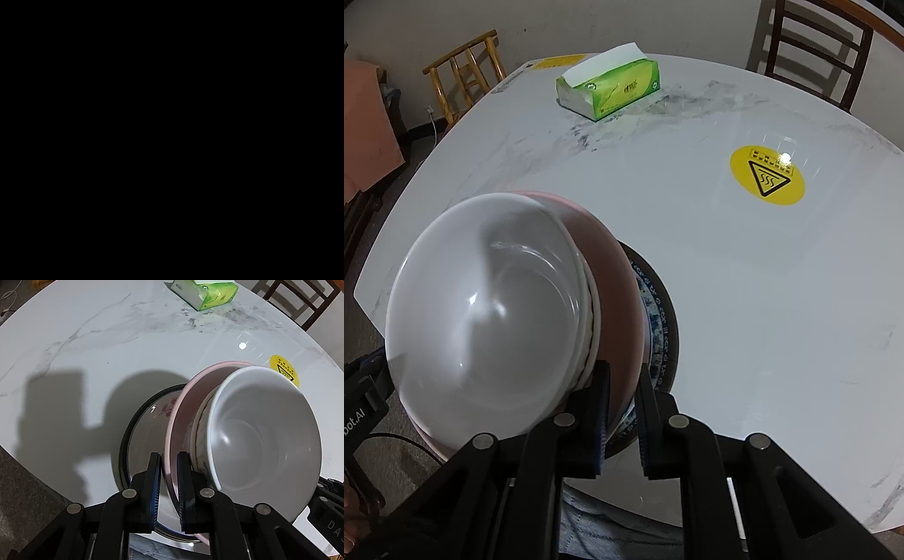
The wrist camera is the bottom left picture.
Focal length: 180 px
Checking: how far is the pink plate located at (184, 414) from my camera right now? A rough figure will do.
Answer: 5 in
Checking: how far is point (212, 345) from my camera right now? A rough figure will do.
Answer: 12 in
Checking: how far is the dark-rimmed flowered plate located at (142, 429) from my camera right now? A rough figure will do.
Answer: 7 in
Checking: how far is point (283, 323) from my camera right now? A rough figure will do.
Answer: 18 in
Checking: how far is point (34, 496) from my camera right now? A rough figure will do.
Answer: 24 in
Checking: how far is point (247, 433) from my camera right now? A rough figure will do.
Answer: 6 in
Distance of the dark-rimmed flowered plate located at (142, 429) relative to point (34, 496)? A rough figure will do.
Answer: 33 in
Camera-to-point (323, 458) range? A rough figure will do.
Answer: 12 in
